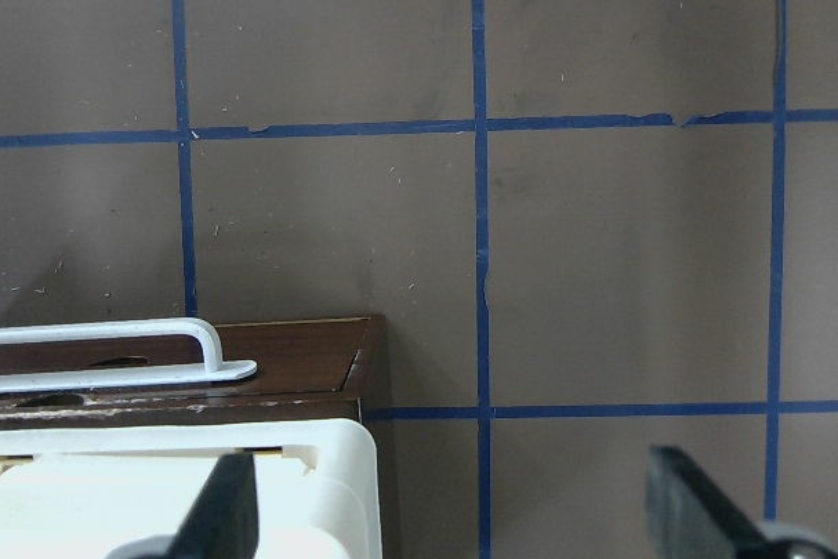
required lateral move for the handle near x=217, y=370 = left
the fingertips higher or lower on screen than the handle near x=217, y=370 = lower
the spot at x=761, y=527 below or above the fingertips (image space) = below
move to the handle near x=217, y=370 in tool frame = 4.9 inches to the left, then 2.0 inches down, then 9.0 inches forward
